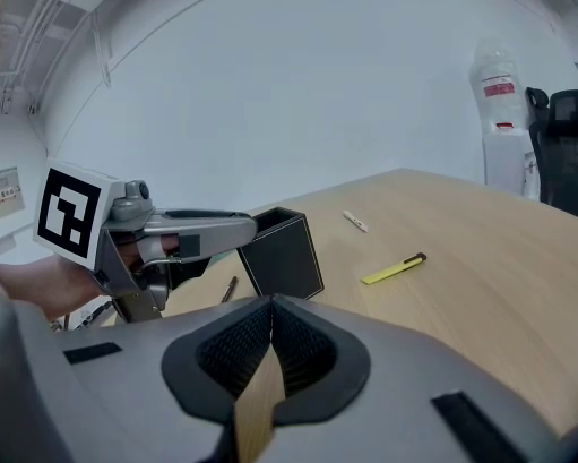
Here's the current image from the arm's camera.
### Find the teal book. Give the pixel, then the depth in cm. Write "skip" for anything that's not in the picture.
skip

### Find a black square pen holder. Give the pixel, then the depth in cm. Write "skip" for anything that's not in the picture.
283,256, 19.6 centimeters

### For the surface at 335,104 and the surface at 201,246, which is farther from the camera?
The surface at 335,104

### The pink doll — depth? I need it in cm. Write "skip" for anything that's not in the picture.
skip

